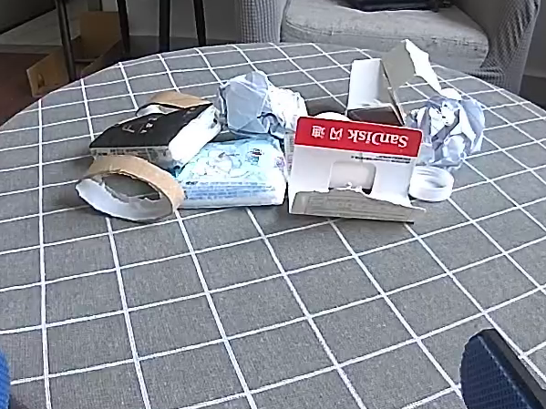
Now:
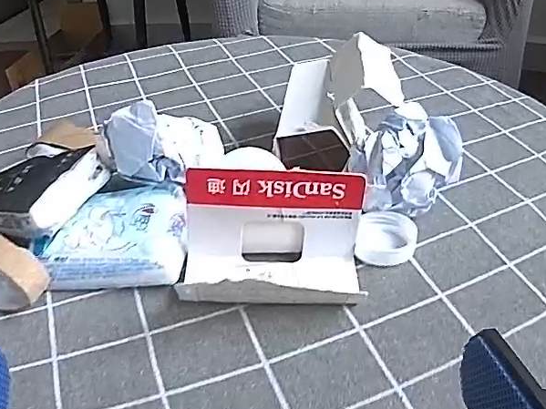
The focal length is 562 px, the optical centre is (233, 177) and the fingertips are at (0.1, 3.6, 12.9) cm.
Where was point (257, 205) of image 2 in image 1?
[345, 148]
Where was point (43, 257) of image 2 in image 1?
[178, 180]
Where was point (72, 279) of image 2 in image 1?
[200, 198]
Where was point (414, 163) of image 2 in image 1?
[452, 129]
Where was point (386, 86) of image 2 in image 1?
[429, 78]
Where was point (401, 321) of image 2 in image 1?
[446, 235]
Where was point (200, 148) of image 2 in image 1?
[297, 110]
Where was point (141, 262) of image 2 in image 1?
[259, 185]
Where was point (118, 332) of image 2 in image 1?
[241, 235]
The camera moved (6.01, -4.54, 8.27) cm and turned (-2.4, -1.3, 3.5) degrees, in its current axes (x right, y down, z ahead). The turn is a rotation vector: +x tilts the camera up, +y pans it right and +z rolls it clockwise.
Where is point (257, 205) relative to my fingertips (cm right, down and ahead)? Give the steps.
Same point in image 1: (345, 148)
Lens distortion: small
With the camera's turn undone = (345, 148) rotated by (2.4, 1.3, -3.5) degrees = (356, 117)
Parallax in x = 356 - 257 = 99 px
Pixels from centre = 356 - 233 = 123 px
Depth = (focal length * move right - pixels from centre * move ahead) / parallax = (562 * 6.01 - 123 * 8.27) / 99 = (3377.62 - 1017.21) / 99 = 2360.41 / 99 = 23.8 cm
Right of the camera = (x - centre x) * depth / focal length = (257 - 233) * 23.8 / 562 = 1.0 cm
Down from the camera = (y - centre y) * depth / focal length = (205 - 177) * 23.8 / 562 = 1.2 cm
From the fingertips = (right, down, depth) - fingertips = (1.0, 1.2, 23.8) - (0.1, 3.6, 12.9) = (0.9, -2.4, 10.9) cm
Between the fingers? no
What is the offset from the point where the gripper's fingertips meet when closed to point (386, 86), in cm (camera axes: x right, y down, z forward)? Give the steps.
Same point in image 1: (429, 78)
Lens distortion: too large to triangulate
Depth ~ 27.4 cm
Right of the camera ~ 7.7 cm
Down from the camera ~ -4.6 cm
From the fingertips = (right, down, depth) - fingertips = (7.7, -4.6, 27.4) - (0.1, 3.6, 12.9) = (7.6, -8.2, 14.5) cm
Between the fingers? no
